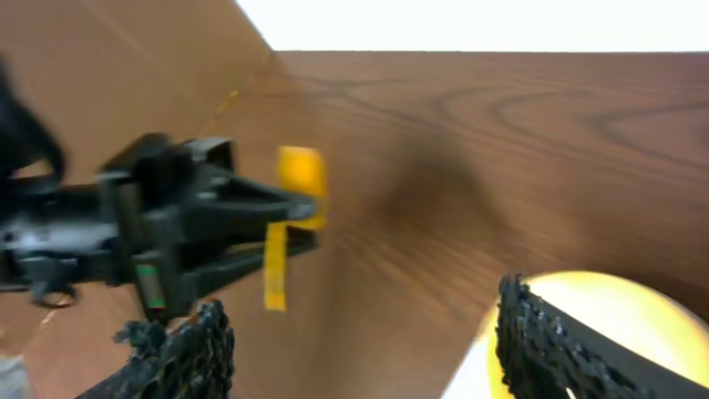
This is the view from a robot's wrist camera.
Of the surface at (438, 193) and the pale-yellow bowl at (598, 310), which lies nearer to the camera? The pale-yellow bowl at (598, 310) is closest.
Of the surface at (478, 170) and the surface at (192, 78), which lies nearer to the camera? The surface at (478, 170) is closest.
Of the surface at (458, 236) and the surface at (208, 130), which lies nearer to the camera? The surface at (458, 236) is closest.
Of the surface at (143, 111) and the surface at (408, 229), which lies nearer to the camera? The surface at (408, 229) is closest.
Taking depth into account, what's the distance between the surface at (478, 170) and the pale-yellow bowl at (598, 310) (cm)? approx 21.0 cm
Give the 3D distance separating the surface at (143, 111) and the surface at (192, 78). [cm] I'd say 12.1 cm.
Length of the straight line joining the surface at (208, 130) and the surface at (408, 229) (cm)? 57.9 cm
